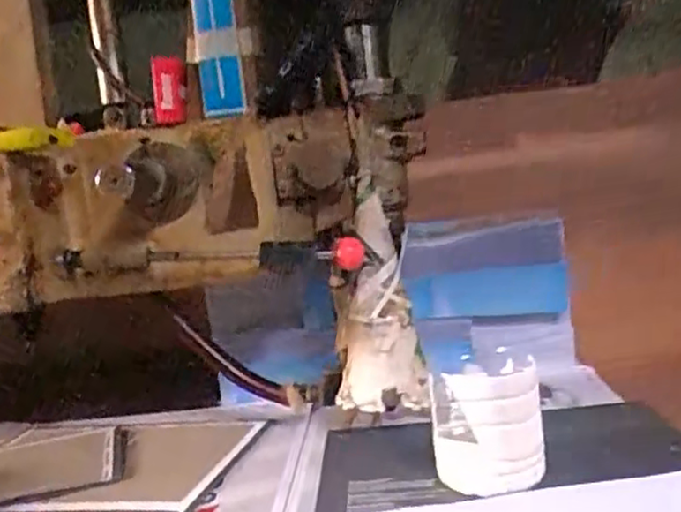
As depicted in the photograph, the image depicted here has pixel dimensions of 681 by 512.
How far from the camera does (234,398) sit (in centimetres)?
84.6

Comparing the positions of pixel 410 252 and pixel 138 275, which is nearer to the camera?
pixel 138 275

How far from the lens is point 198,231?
0.637 m

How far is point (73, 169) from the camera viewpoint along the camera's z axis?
0.627 meters

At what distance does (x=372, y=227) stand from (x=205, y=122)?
0.185 m

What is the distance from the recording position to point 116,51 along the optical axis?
690 millimetres

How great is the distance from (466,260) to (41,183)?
0.462 meters

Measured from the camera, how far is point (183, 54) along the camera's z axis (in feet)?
2.183

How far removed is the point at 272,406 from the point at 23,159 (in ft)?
1.305

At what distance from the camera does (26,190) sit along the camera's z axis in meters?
0.581

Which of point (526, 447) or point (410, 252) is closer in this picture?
point (526, 447)

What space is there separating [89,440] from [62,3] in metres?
0.479

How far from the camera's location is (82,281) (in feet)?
2.176

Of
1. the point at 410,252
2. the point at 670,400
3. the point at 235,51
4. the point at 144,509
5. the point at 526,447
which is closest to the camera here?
the point at 526,447

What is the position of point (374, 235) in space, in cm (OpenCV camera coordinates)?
(3.2, -2.0, 65.4)

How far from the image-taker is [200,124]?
25.98 inches

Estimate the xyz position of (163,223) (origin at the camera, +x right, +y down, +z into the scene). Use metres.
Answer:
(-0.161, -0.029, 0.632)

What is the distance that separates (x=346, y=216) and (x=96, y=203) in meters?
0.231

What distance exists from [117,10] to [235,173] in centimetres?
19.7

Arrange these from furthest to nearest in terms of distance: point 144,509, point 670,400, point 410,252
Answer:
point 670,400
point 410,252
point 144,509

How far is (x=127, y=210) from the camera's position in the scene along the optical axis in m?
0.632

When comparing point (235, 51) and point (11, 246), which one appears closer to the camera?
point (11, 246)

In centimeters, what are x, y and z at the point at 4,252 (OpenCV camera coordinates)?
(-27.5, -0.3, 56.9)
